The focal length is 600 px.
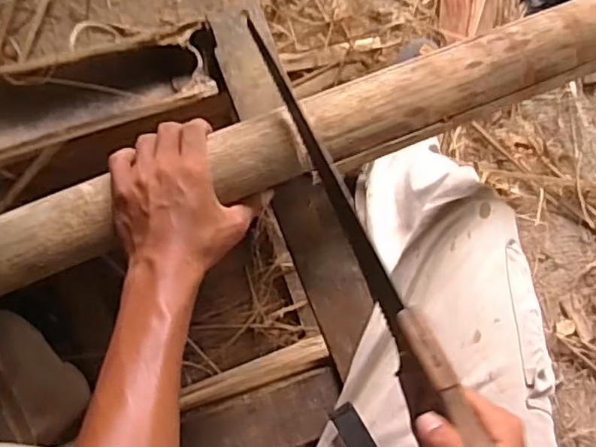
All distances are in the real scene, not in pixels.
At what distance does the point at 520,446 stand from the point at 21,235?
411mm

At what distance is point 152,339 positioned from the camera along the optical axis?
0.419 m

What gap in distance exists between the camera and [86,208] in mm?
504

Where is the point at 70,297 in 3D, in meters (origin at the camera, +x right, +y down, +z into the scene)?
(-0.342, 0.120, 0.924)

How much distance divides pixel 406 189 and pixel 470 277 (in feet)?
0.830

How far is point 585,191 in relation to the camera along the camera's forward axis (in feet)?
3.663

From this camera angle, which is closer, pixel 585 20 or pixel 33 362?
pixel 585 20

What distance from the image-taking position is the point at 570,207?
3.641ft

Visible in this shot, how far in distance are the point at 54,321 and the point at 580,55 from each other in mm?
785

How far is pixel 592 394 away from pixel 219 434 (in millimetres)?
828

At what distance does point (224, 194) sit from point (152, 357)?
16.3 centimetres

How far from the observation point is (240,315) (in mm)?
1017

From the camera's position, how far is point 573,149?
1.133 meters

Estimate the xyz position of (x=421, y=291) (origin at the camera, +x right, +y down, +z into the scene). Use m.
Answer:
(0.120, 0.069, 0.565)

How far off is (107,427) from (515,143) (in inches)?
37.82

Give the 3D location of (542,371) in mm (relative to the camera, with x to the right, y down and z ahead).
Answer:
(219, 134, 506)

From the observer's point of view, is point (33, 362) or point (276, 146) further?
point (33, 362)

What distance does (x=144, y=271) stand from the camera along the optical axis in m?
0.459

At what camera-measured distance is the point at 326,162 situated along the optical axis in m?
0.472

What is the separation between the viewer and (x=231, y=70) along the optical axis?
593mm
